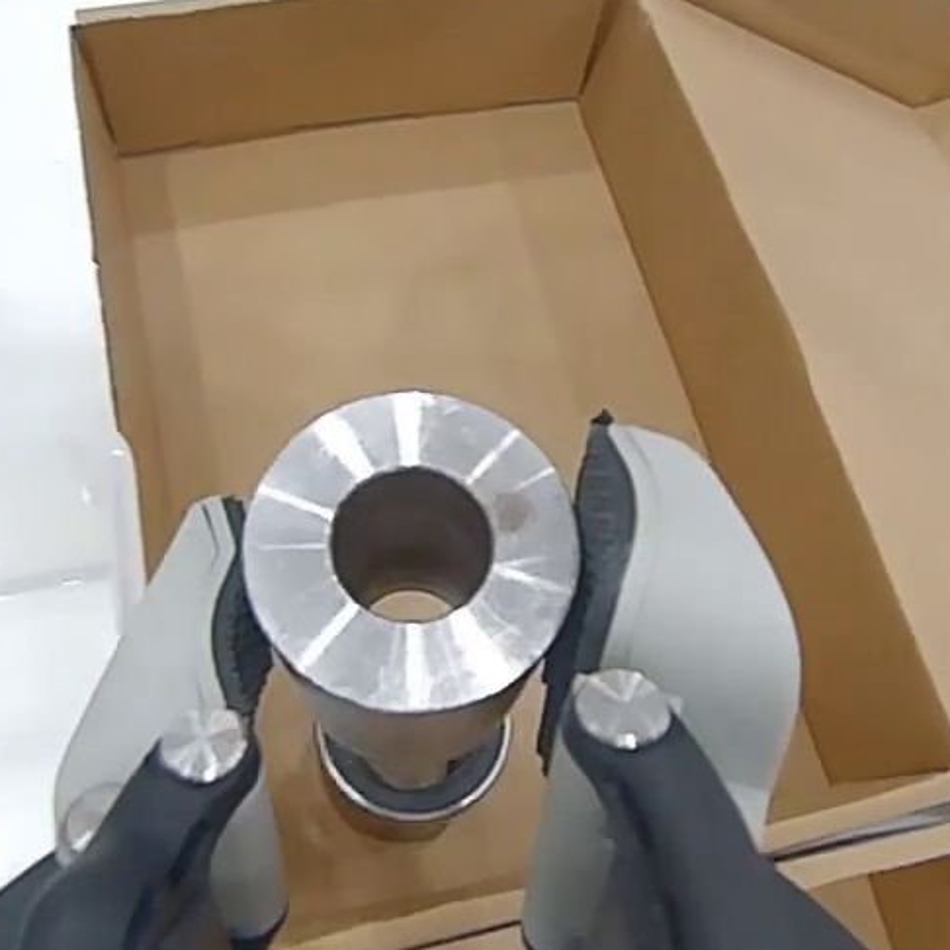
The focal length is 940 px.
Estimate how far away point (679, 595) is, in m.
0.102
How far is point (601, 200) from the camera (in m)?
0.396
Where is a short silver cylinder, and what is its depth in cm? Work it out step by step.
Location: (429, 659)
Opposite edges: (305, 700), (515, 427)
Apparent span = sqrt((515 - 305)^2 + (700 - 427)^2) = 344 px
Real span: about 4.1 cm
Distance = focal length * real span / apparent span = 940 * 4.1 / 344 = 11.2 cm
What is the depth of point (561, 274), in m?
0.380
